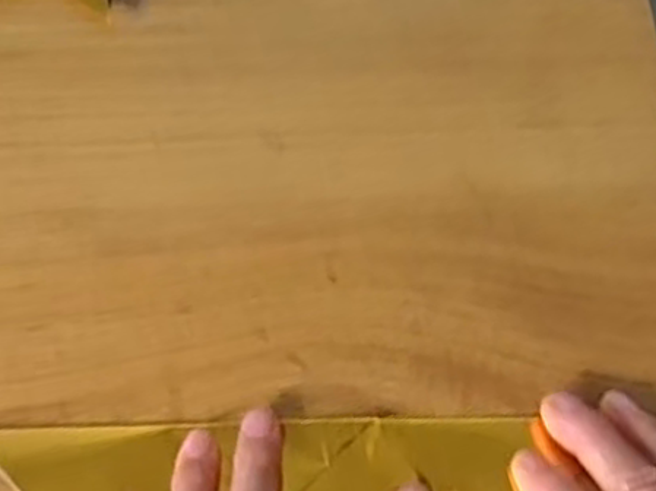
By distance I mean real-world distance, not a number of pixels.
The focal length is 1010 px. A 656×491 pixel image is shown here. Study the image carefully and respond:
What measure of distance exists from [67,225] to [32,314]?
41mm

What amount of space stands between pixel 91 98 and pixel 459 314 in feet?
0.62

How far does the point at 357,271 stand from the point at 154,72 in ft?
0.44

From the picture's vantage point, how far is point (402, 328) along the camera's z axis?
408 millimetres

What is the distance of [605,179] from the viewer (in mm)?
436

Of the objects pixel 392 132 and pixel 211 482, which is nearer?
pixel 211 482

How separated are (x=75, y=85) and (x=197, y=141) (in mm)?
62

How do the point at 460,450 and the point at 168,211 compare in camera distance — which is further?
the point at 168,211

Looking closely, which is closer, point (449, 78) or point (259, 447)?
point (259, 447)

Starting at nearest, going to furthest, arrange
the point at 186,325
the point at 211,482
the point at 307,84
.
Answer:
the point at 211,482
the point at 186,325
the point at 307,84

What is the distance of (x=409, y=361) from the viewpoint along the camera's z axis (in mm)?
401

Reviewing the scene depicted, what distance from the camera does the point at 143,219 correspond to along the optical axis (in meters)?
0.43

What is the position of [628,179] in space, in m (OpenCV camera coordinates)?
(0.131, -0.029, 0.435)

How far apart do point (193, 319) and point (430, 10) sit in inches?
7.25

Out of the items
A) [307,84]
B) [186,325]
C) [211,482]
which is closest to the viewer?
[211,482]

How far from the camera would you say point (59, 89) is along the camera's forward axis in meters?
0.46

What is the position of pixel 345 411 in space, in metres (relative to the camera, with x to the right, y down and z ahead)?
(0.007, 0.064, 0.392)

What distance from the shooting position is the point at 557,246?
0.42m

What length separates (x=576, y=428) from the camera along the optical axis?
1.218 ft

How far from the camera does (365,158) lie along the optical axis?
44.0 cm

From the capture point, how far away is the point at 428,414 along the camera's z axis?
39.2cm

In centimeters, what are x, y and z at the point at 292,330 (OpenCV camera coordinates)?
(-1.4, 3.4, 40.5)

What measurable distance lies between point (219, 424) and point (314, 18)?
0.641 ft
